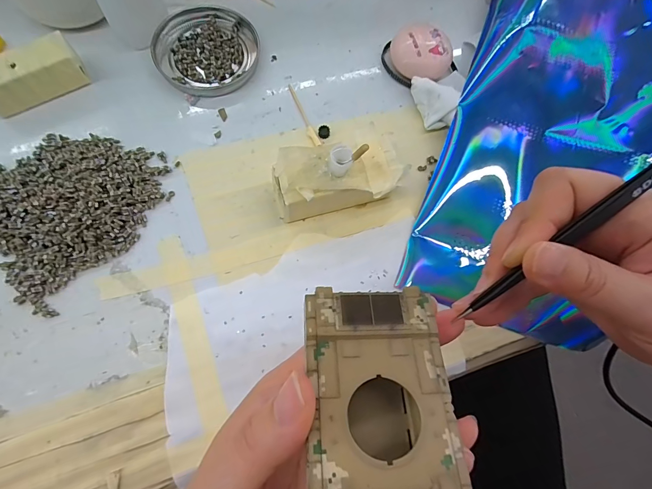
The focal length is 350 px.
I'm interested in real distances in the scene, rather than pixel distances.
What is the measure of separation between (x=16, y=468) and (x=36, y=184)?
0.165 m

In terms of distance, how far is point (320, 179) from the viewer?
8.46 inches

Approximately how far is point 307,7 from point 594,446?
121.1 cm

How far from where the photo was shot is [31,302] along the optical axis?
0.209 meters

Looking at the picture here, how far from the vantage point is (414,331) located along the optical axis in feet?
0.429

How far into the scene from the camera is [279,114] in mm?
266

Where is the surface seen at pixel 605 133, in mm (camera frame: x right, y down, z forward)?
(208, -82, 258)

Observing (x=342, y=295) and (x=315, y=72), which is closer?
(x=342, y=295)

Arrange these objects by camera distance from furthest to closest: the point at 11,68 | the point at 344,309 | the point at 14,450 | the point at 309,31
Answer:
the point at 309,31, the point at 11,68, the point at 14,450, the point at 344,309

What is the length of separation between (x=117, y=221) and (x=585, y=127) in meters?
0.338

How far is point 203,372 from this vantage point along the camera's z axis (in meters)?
0.207

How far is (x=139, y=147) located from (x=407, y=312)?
0.220m

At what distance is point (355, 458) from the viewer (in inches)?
4.26

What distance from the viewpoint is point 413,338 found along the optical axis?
0.428 ft

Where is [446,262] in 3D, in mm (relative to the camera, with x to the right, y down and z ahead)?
(83, 12, 238)

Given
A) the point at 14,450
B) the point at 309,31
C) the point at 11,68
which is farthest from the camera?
the point at 309,31

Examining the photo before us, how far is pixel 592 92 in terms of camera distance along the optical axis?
0.264 meters

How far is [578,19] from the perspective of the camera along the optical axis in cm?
27.6

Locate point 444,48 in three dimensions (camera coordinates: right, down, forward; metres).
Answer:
(0.092, -0.152, 0.269)

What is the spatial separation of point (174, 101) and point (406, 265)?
20.9cm

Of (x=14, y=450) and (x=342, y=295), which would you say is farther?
(x=14, y=450)

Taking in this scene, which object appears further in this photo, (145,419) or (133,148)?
(133,148)
